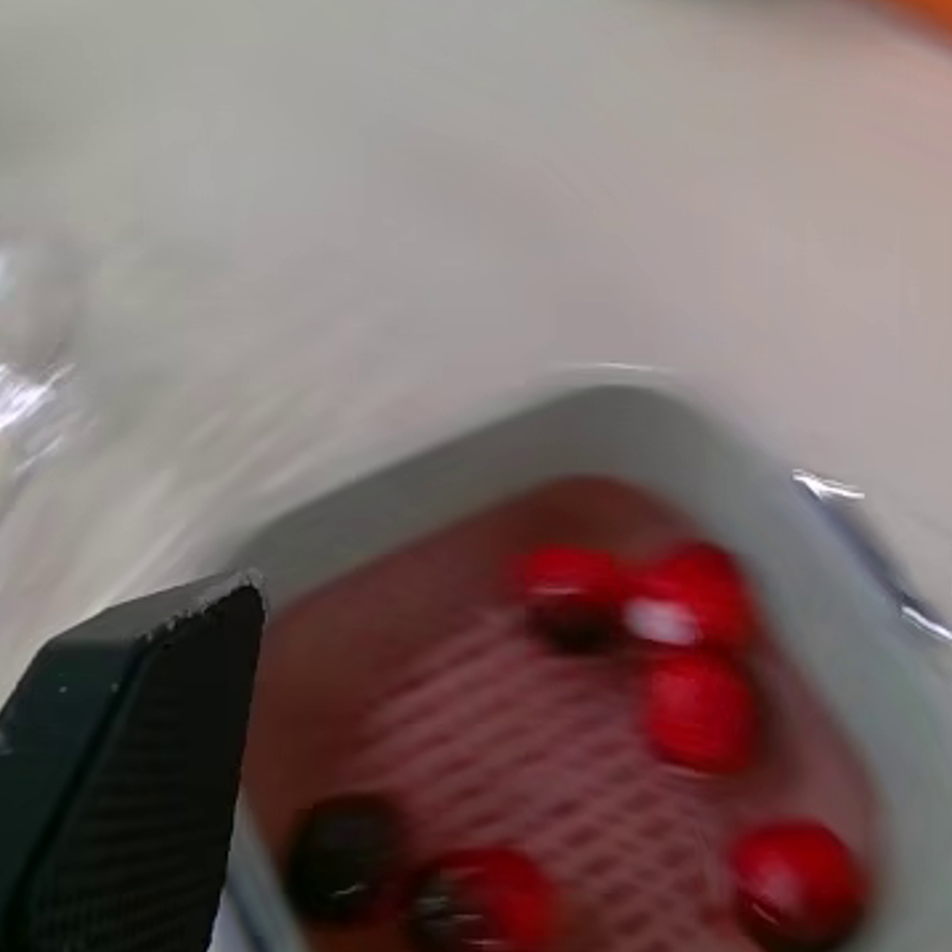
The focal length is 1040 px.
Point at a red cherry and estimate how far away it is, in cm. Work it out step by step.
Location: (799, 876)
Edge pixels: (742, 926), (846, 848)
Size in pixels = sqrt((846 - 742)^2 + (926 - 848)^2) = 130 px
True size ≈ 2.8 cm
Depth = focal length * true size / size in pixels = 1040 * 2.8 / 130 = 22.4 cm
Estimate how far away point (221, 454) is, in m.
0.31
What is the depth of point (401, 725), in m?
0.25
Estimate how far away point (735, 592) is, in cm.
25.4
